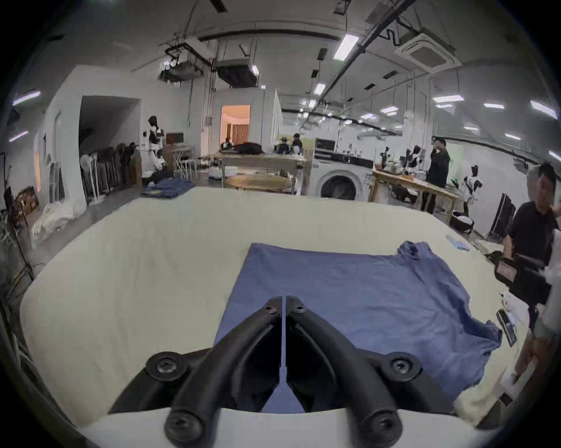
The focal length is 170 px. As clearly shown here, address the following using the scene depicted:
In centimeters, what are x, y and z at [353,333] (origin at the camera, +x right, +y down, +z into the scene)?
(12.3, 18.3, 22.2)

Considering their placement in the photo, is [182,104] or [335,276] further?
[182,104]

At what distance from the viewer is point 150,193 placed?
27.02 inches

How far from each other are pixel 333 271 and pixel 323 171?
1.181 m

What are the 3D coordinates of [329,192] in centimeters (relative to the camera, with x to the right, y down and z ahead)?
(44.9, -29.3, 148.3)

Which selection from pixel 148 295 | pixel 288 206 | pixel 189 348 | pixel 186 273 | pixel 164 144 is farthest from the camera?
pixel 164 144

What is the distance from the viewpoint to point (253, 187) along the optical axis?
1.518 m

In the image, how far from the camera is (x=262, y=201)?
0.776m

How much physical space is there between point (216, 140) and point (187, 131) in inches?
46.60

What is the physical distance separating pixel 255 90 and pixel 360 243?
6.578 metres

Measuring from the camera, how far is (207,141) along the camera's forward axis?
526.3 centimetres

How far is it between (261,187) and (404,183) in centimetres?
147.4

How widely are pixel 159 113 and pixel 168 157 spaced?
1698mm

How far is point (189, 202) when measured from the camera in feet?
2.238

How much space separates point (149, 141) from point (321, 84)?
20.293 feet

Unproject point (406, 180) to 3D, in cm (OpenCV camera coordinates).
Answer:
(129.8, -45.6, 136.1)

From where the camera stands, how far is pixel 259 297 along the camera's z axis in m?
0.286

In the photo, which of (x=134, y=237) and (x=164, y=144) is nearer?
(x=134, y=237)

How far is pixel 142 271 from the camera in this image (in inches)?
11.28

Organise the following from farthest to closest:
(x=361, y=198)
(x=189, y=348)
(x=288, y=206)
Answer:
(x=361, y=198) > (x=288, y=206) > (x=189, y=348)

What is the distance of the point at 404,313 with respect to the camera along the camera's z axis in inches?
9.63

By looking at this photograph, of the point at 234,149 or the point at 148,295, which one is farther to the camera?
the point at 234,149

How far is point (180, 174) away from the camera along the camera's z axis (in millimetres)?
3749
